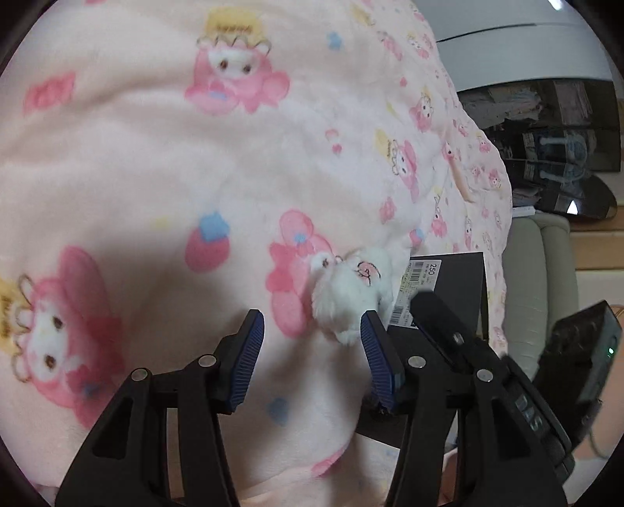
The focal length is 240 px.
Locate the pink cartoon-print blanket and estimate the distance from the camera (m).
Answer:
(156, 175), 0.092 m

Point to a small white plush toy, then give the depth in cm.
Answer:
(351, 292), 13.9 cm

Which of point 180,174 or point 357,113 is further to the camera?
point 357,113

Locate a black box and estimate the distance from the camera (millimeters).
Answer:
(448,281), 247 millimeters

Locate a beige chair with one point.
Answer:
(546, 273)

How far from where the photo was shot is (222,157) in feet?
0.393

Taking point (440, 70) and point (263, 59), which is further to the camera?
point (440, 70)

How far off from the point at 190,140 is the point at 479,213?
0.774 meters

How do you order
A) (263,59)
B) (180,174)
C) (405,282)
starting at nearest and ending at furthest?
(180,174)
(263,59)
(405,282)

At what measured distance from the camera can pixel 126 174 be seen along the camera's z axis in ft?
0.264

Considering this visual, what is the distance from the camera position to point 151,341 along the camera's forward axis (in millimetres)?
87

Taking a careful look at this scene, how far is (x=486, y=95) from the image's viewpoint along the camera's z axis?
104.7 centimetres

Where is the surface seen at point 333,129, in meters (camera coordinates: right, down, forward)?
(0.020, -0.108, 0.186)

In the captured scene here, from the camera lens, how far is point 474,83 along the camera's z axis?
39.58 inches

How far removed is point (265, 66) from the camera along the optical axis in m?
0.128

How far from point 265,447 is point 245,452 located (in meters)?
0.013

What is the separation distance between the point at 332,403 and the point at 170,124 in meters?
0.209

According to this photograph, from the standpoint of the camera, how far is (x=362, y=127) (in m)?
0.212

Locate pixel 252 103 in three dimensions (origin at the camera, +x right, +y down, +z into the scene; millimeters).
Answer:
(-38, -98, 130)

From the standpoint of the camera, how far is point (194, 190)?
10.8cm

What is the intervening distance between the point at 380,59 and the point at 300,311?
27.0 centimetres
